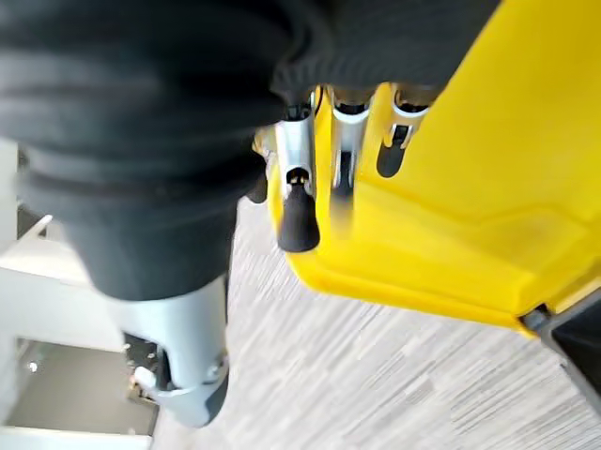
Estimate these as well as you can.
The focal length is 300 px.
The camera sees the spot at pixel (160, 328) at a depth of 6.5 cm.
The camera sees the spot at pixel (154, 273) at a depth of 5.6 cm.
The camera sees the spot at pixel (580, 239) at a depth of 22.6 cm.
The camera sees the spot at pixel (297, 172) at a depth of 11.1 cm.
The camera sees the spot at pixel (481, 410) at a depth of 59.7 cm.
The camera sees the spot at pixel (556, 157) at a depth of 18.5 cm.
